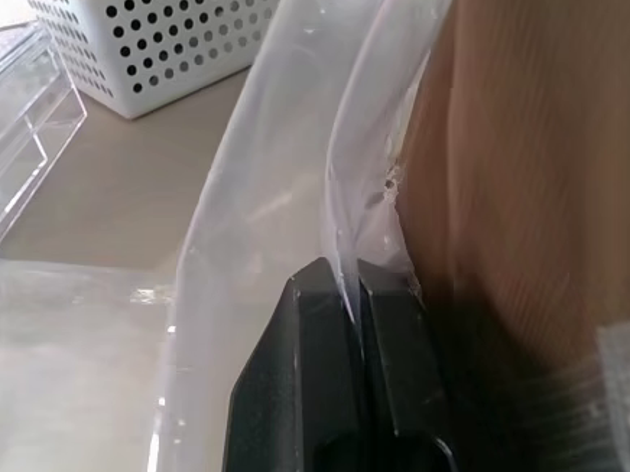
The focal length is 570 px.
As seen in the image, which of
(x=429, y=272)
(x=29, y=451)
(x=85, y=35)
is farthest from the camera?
(x=85, y=35)

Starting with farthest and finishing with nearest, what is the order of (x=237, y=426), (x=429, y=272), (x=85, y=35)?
1. (x=85, y=35)
2. (x=429, y=272)
3. (x=237, y=426)

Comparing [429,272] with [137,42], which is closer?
[429,272]

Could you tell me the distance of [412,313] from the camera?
70 millimetres

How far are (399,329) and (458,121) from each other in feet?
0.090

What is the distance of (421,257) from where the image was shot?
9.1cm

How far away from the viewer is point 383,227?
0.318ft

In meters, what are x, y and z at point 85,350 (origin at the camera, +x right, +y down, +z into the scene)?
(-0.086, 0.043, 0.208)

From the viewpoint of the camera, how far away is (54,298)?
23.7cm

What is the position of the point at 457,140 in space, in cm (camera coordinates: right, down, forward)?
(1.8, -1.2, 7.4)

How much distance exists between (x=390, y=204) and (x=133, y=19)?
310 millimetres

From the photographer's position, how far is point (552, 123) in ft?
0.218

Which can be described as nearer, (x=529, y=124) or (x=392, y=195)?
(x=529, y=124)

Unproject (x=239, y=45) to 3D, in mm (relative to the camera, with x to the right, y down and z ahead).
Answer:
(-54, -135, 403)

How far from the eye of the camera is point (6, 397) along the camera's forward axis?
0.197m

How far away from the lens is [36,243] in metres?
0.282

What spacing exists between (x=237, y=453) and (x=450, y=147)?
0.047m

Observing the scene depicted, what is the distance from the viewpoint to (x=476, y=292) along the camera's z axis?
0.251ft

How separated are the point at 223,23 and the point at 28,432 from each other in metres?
0.298

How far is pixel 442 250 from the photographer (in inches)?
3.30

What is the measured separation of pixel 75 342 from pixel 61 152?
18.9 centimetres
